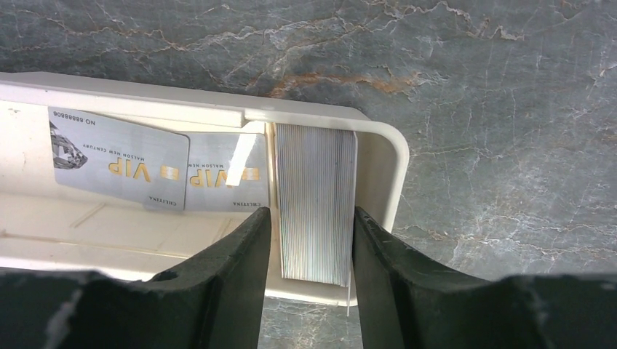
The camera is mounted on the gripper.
| gripper tip distance to the credit cards | 1.4 centimeters |
